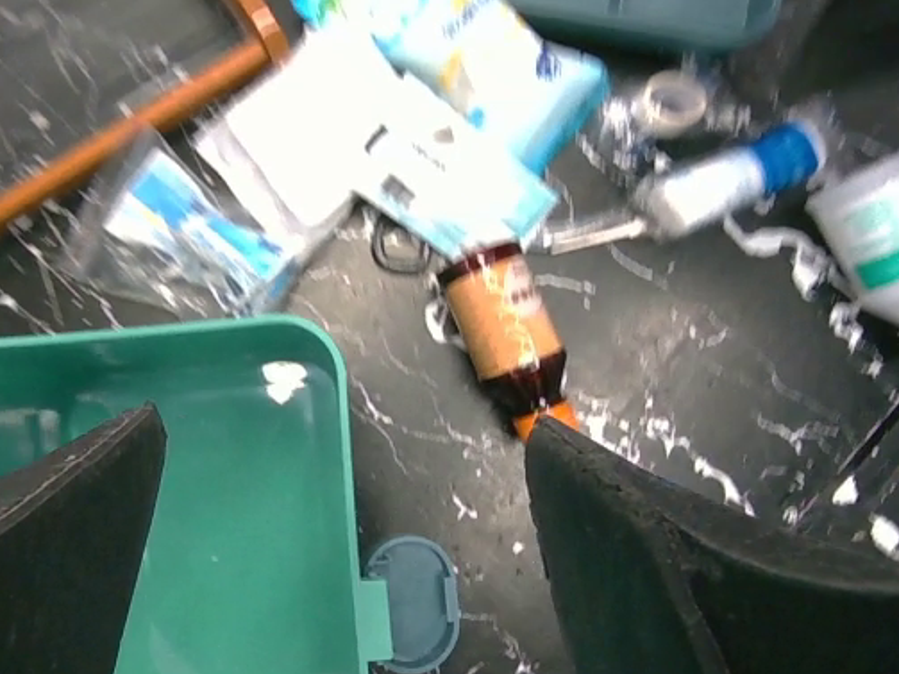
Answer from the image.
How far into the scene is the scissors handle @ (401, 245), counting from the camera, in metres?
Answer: 0.374 m.
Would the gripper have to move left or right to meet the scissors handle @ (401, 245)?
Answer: Right.
